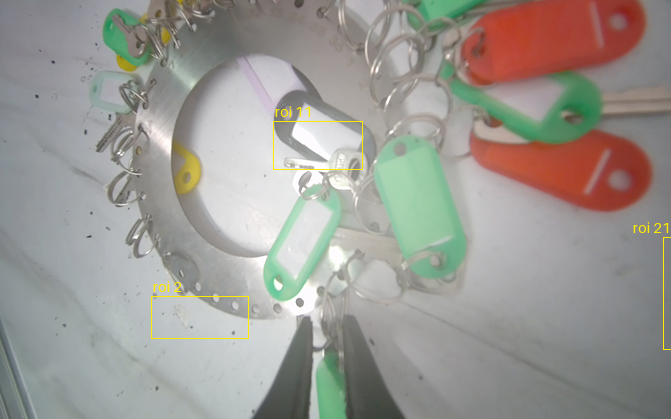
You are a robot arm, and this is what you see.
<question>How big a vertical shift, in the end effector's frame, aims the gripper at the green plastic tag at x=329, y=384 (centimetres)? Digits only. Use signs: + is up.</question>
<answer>-1.1</answer>
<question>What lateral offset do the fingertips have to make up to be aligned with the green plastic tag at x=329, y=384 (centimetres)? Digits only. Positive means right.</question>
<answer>+0.2</answer>
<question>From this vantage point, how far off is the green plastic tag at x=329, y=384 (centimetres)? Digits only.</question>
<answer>8.8</answer>
